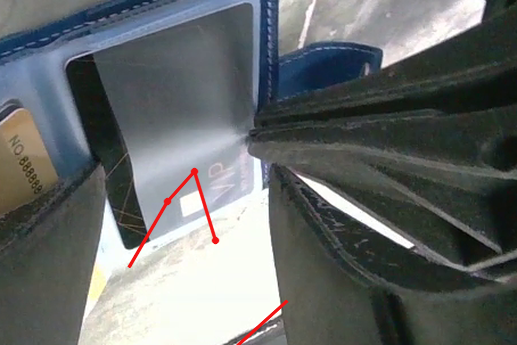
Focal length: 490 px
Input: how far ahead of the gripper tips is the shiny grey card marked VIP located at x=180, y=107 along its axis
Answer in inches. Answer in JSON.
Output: {"result_in": 0.6}
